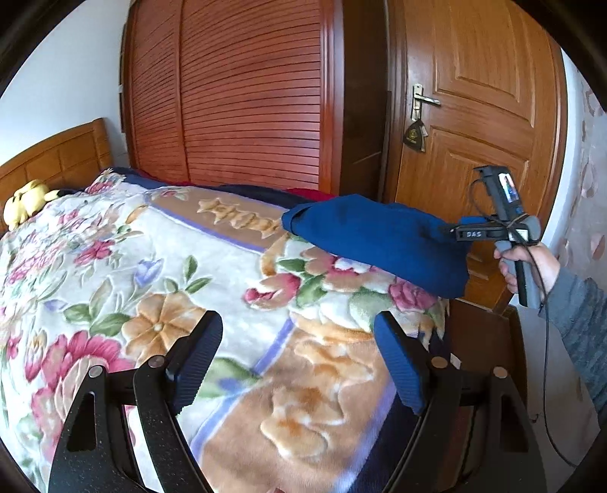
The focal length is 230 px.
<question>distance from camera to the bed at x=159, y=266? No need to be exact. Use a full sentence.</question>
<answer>Relative to the camera, the bed at x=159, y=266 sits at a depth of 41 cm.</answer>
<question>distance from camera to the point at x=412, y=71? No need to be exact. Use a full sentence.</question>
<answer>Relative to the camera, the point at x=412, y=71 sits at a depth of 64 cm.</answer>
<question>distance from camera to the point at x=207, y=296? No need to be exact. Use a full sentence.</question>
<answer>Relative to the camera, the point at x=207, y=296 sits at a depth of 34 cm.</answer>
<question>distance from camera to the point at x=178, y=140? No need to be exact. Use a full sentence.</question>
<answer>Relative to the camera, the point at x=178, y=140 sits at a depth of 81 cm.</answer>
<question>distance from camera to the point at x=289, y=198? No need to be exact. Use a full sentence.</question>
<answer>Relative to the camera, the point at x=289, y=198 sits at a depth of 55 cm.</answer>
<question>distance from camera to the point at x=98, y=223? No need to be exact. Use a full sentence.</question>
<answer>Relative to the camera, the point at x=98, y=223 sits at a depth of 57 cm.</answer>
